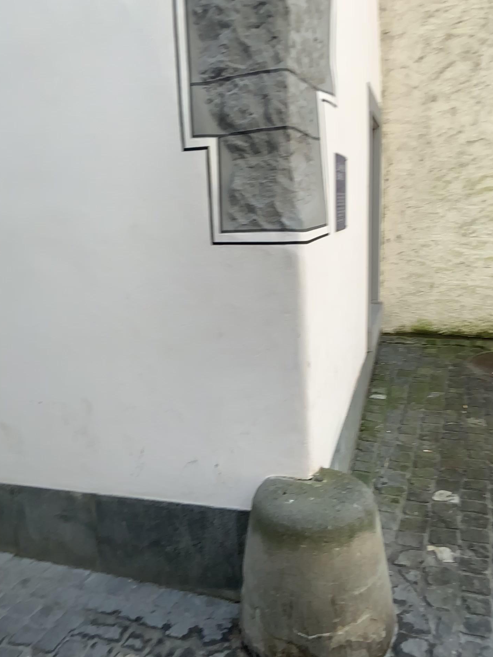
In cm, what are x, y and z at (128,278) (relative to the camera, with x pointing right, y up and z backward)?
(-39, 17, -183)

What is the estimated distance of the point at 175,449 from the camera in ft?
6.20

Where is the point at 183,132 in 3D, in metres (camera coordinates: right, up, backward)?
(-0.19, 0.58, -1.63)

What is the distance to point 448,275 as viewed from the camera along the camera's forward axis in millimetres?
4428

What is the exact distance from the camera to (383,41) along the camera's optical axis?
14.2ft

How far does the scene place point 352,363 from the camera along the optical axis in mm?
2397

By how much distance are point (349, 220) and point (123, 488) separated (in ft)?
4.53

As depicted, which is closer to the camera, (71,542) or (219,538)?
(219,538)

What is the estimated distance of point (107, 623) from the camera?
1867 mm

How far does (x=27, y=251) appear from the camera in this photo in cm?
200

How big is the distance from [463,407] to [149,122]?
2.46 meters

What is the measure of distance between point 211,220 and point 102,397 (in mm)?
774

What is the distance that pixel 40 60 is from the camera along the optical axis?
180cm

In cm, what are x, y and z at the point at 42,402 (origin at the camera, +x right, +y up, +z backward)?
(-78, -28, -212)

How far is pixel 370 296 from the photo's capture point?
3884 millimetres

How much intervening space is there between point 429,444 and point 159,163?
196 centimetres

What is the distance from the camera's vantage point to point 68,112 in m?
1.79

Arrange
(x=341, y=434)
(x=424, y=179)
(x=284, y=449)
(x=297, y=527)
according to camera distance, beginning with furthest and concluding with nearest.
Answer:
(x=424, y=179), (x=341, y=434), (x=284, y=449), (x=297, y=527)

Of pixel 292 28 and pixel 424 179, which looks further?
pixel 424 179

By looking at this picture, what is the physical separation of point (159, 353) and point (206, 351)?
18 centimetres

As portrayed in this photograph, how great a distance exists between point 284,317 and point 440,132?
3.29m

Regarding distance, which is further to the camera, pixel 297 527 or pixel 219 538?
pixel 219 538

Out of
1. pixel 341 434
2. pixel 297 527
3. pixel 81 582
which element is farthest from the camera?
pixel 341 434
